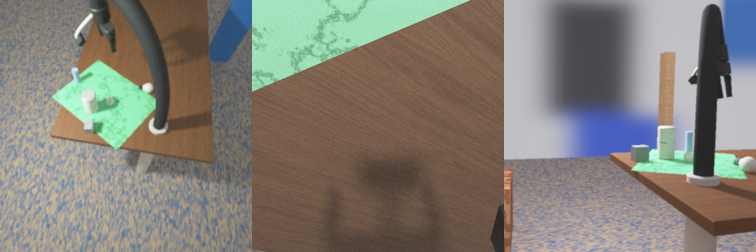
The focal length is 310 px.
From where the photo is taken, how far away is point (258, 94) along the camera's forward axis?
36.7cm

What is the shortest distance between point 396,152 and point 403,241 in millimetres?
306

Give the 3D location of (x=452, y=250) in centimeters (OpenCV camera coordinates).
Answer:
(17.6, 29.5, 73.1)

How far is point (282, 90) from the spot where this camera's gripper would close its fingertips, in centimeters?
27.7

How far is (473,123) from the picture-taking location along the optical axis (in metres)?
0.43

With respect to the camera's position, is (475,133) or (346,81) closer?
(346,81)

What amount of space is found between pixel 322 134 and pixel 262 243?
34.4cm

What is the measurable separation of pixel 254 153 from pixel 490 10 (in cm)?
35.0

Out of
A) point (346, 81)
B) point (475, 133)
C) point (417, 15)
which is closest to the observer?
point (417, 15)

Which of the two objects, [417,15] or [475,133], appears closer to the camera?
[417,15]

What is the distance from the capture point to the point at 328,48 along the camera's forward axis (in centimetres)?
33.1

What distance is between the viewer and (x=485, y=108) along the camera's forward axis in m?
0.41

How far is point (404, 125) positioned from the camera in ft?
1.39

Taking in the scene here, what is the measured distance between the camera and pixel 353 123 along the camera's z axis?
41.2cm

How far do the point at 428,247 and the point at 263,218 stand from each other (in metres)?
0.37

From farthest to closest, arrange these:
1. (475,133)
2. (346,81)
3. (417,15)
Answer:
(475,133)
(346,81)
(417,15)

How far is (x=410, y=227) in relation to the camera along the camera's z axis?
632 mm

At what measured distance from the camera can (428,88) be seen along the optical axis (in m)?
0.38

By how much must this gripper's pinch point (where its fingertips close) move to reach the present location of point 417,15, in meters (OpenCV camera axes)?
(0.045, -0.151, 0.189)

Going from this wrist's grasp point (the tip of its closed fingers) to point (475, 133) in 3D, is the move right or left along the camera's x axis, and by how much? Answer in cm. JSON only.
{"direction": "right", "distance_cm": 14.6}

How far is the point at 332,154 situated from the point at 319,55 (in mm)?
165

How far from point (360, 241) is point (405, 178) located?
0.23 metres

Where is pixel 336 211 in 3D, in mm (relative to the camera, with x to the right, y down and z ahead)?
(-75, 156, 566)

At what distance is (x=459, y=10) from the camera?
1.024ft

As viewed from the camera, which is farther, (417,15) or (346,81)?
(346,81)

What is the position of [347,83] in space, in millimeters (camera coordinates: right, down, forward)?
(-35, -50, 365)
